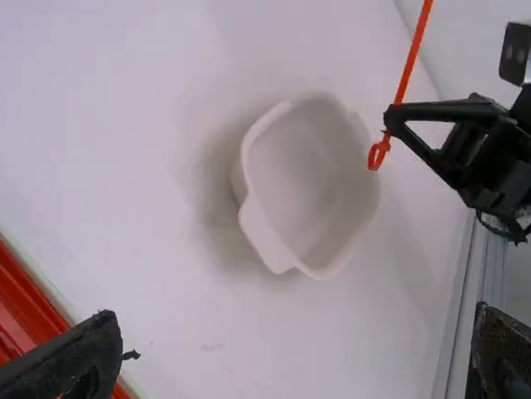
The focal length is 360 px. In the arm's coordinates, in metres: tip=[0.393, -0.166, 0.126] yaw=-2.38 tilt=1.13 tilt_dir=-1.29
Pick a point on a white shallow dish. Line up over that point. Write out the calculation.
White shallow dish: pixel (305, 189)
Going straight down, the gripper lands at: (95, 355)
Error right in the picture: about 0.166 m
Error up in the picture: about 0.165 m
Picture right, in the arm's axes = (cos(yaw), sin(yaw)) = (cos(-2.38), sin(-2.38)) = (-0.724, -0.690)
Picture up, in the arm's axes = (-sin(yaw), cos(yaw)) = (0.690, -0.724)
Move = error right * picture right + error up * picture up = 0.166 * (-0.724, -0.690) + 0.165 * (0.690, -0.724) = (-0.006, -0.234) m
Goal = tip + move = (0.393, -0.166) + (-0.006, -0.234) = (0.387, -0.400) m
Distance to move = sqrt((-0.006)^2 + (-0.234)^2) = 0.234 m
Lined up before moving (within 0.02 m)? 0.234 >= 0.02, so no
